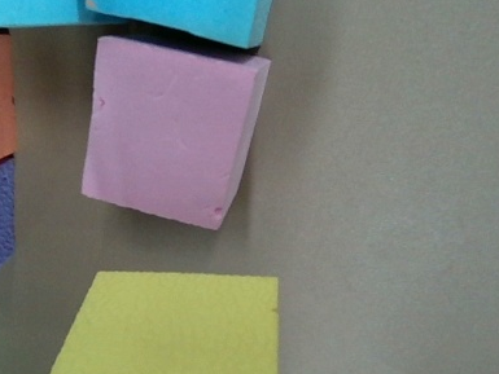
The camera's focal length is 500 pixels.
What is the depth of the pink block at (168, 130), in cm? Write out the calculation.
Actual size ≈ 6.4 cm
Opposite edges: (152, 213), (185, 49)
Size in the image = sqrt((185 - 152)^2 + (213 - 49)^2) = 167 px
Depth = focal length * actual size / size in the image = 500 * 6.4 / 167 = 19.2 cm
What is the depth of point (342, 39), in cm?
21.9
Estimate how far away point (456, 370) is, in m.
0.269
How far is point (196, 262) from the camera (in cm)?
27.5
